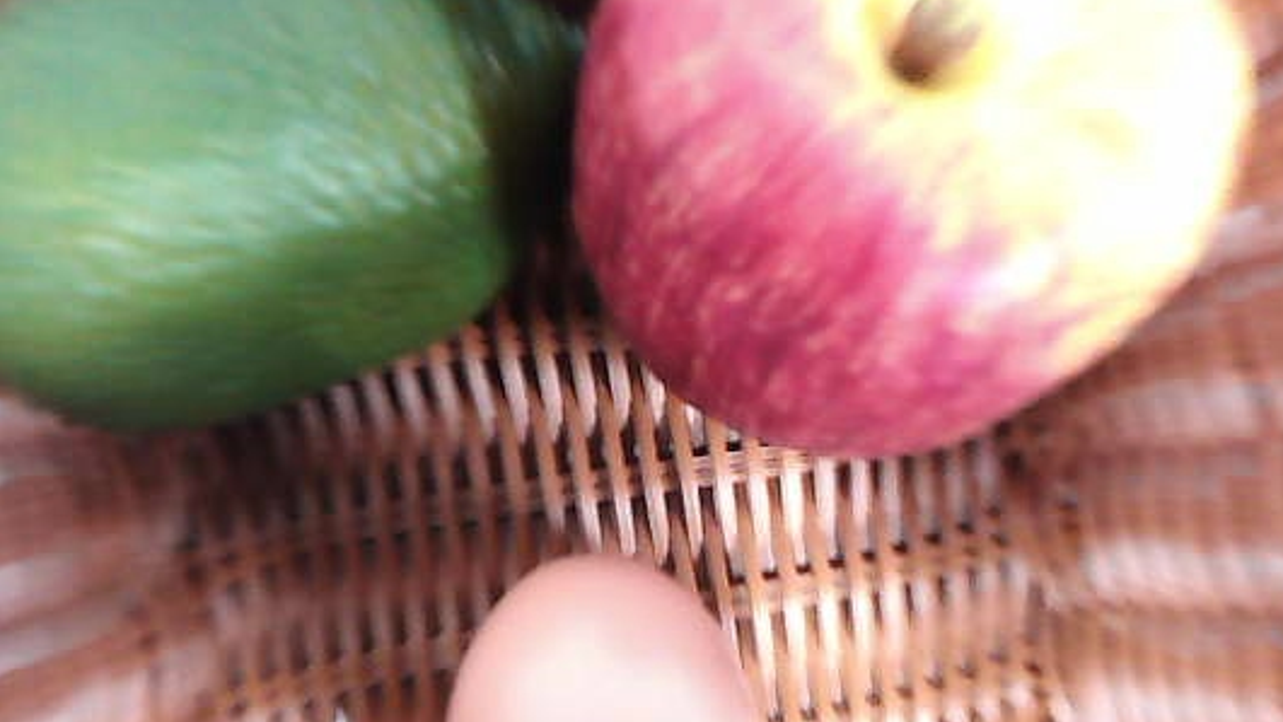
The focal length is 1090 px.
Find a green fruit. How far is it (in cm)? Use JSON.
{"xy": [223, 170], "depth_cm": 11.3}
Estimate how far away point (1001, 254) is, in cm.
9.9
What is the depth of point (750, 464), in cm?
16.8
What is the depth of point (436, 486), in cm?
16.9
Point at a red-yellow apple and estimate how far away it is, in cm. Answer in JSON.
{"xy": [895, 175], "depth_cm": 9.7}
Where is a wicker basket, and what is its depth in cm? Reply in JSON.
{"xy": [1122, 597], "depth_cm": 15.5}
